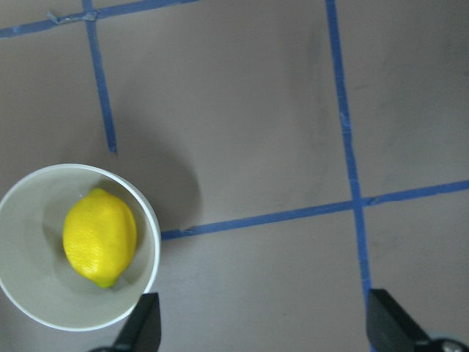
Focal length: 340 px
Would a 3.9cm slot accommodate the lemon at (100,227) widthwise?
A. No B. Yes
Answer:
A.
